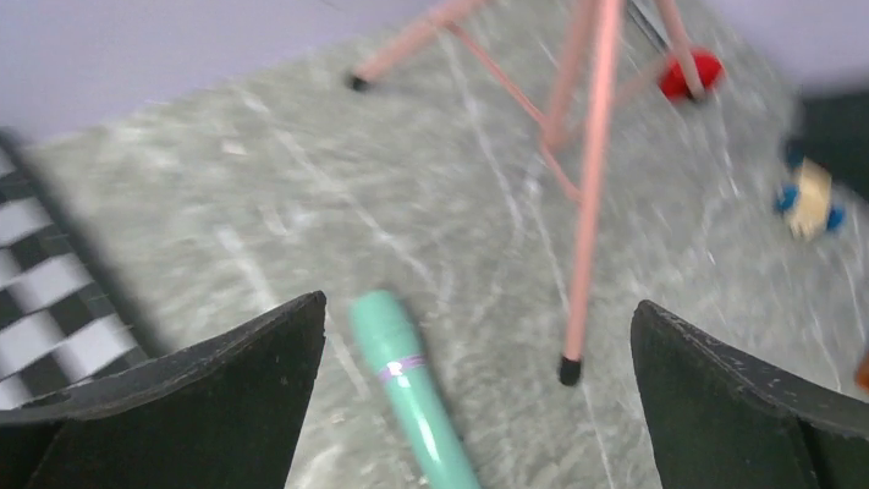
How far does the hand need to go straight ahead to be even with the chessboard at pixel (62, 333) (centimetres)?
11 cm.
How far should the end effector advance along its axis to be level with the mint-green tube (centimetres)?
13 cm.
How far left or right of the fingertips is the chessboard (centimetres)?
32 cm to the left.
